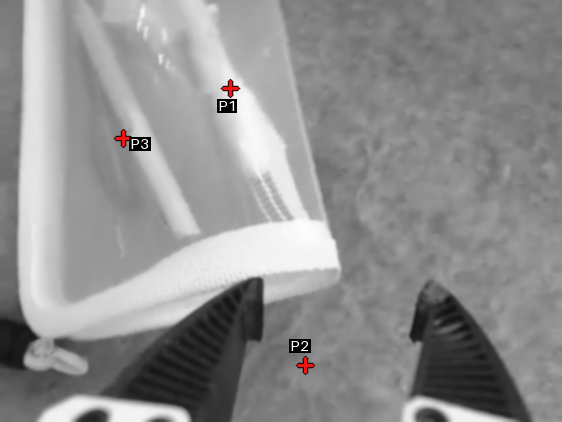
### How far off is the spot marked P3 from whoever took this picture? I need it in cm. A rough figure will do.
19 centimetres

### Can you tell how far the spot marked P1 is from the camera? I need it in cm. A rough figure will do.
20 centimetres

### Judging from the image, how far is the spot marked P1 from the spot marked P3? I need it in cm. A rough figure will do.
6 centimetres

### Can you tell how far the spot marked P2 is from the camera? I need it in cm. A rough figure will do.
18 centimetres

